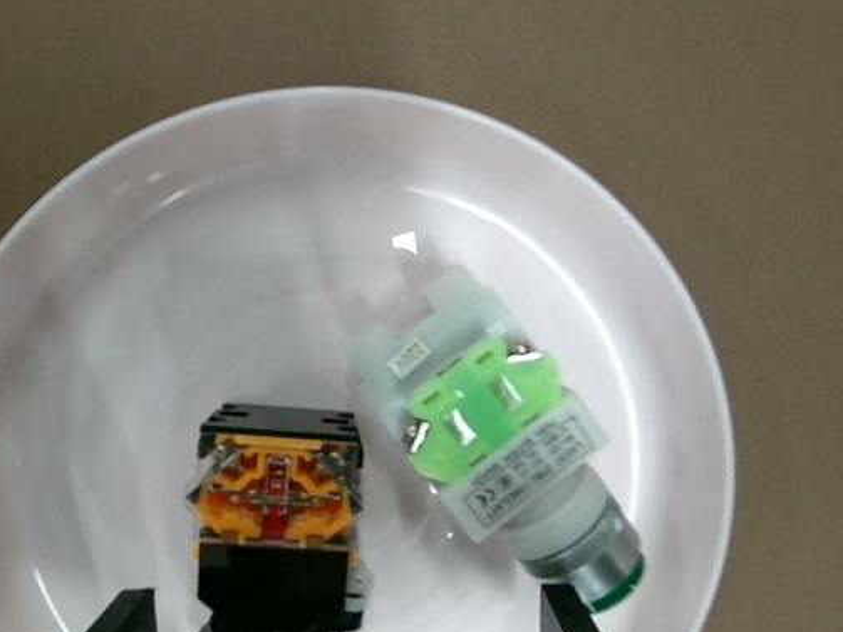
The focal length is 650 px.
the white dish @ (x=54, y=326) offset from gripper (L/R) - 7 cm left
